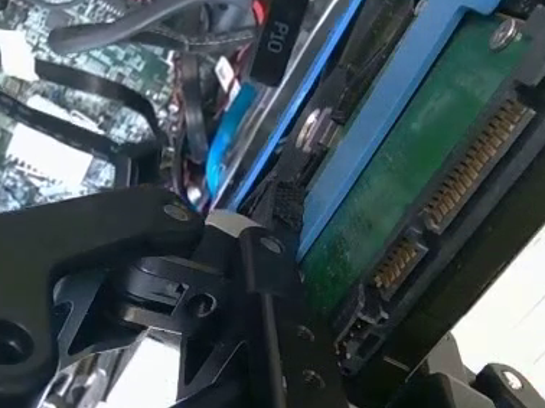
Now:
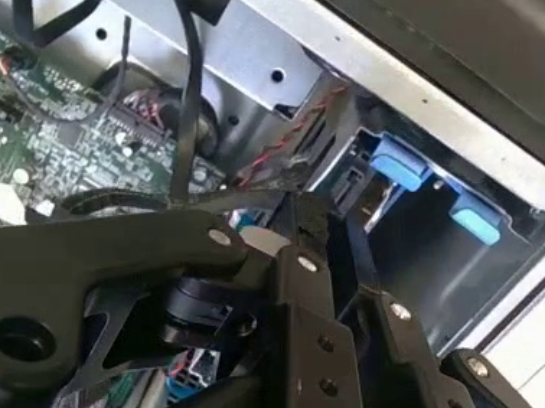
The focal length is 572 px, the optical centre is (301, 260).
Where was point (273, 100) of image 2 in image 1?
out of view
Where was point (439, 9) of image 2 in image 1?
out of view
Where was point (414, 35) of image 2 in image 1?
out of view
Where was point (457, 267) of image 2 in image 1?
hidden
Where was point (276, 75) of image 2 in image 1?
out of view
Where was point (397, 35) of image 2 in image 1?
out of view
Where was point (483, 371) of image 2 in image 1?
on the gripper
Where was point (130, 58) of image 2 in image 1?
out of view
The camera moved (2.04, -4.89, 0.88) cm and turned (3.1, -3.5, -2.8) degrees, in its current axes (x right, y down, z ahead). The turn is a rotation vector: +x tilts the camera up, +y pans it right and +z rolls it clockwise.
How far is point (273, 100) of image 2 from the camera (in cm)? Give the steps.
Same point in image 1: out of view, so can't triangulate
Estimated depth ≈ 22.2 cm
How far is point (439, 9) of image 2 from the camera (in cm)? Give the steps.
Same point in image 1: out of view, so can't triangulate
Estimated depth ≈ 13.9 cm
